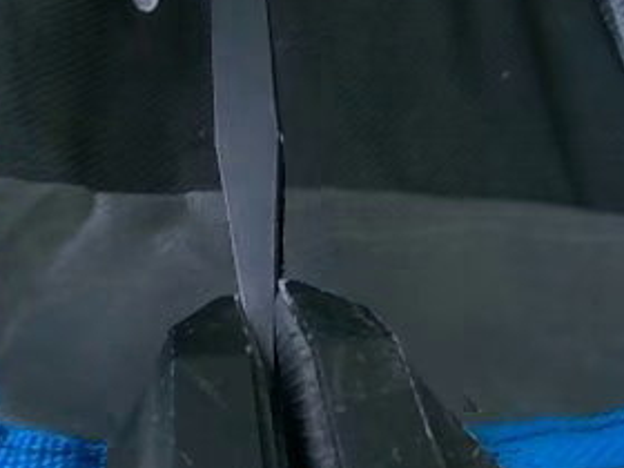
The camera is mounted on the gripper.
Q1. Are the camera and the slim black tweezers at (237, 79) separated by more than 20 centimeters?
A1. no

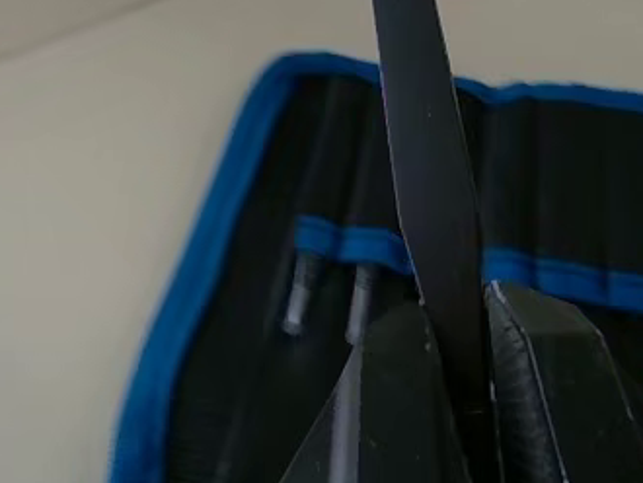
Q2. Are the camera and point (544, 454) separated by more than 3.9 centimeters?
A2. yes

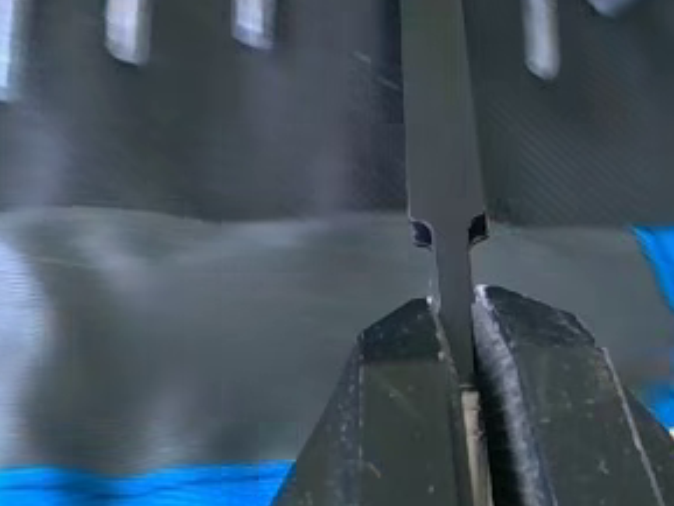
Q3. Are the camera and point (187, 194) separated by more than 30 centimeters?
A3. no

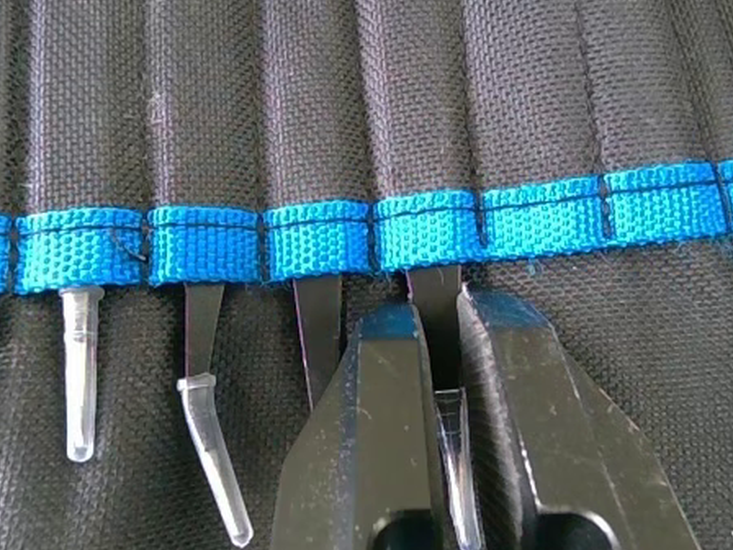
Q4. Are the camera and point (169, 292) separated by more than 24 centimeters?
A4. no

